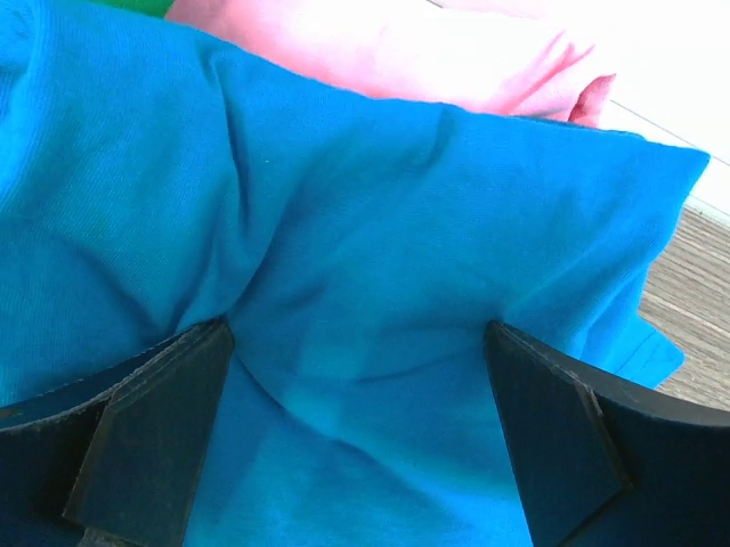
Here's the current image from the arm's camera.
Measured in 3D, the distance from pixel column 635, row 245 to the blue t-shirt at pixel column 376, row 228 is 8.4 centimetres.
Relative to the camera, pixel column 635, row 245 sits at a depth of 14.3 centimetres.
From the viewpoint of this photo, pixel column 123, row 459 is 8.3 centimetres away.
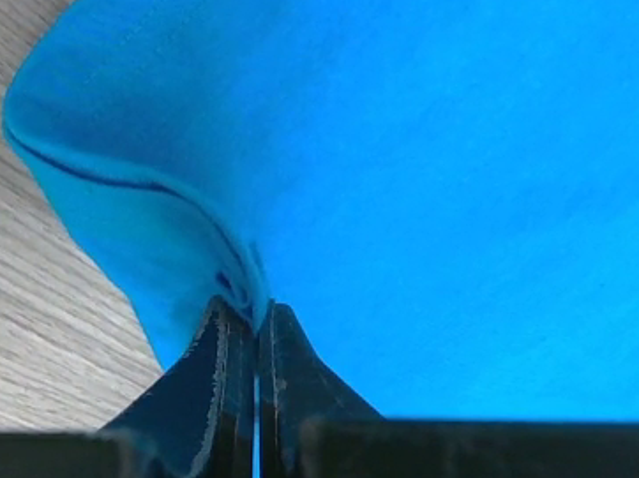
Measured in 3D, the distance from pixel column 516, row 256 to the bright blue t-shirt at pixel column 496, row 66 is 6.6 centimetres.
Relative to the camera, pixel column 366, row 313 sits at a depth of 21.3 centimetres.
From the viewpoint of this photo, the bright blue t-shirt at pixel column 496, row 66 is 18.9 centimetres away.
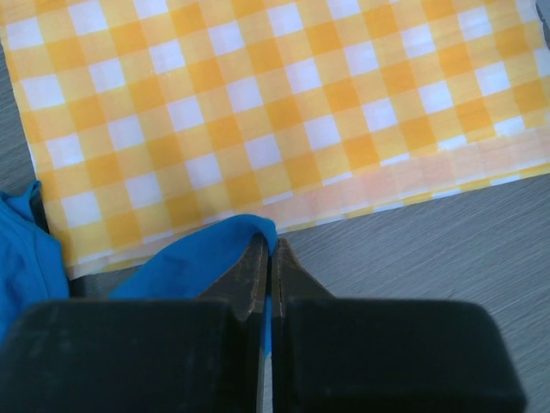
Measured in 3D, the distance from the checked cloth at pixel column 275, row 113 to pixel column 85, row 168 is 16.4 centimetres.
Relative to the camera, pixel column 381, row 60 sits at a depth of 28.5 centimetres.
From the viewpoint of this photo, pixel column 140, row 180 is 27.9 centimetres away.
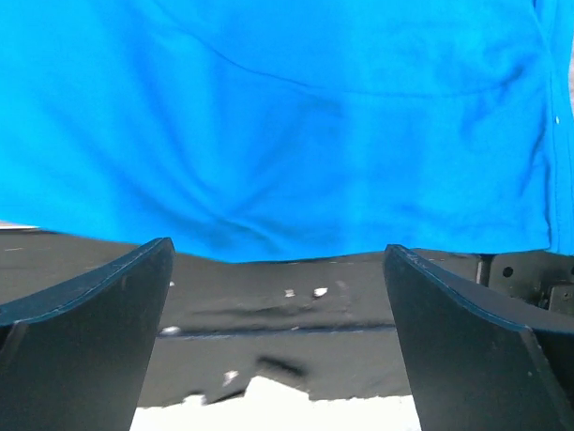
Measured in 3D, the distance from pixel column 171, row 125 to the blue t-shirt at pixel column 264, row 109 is 4.5 centimetres.
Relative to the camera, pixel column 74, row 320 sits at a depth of 8.1 centimetres.
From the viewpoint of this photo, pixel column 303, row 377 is 21.0 centimetres away.
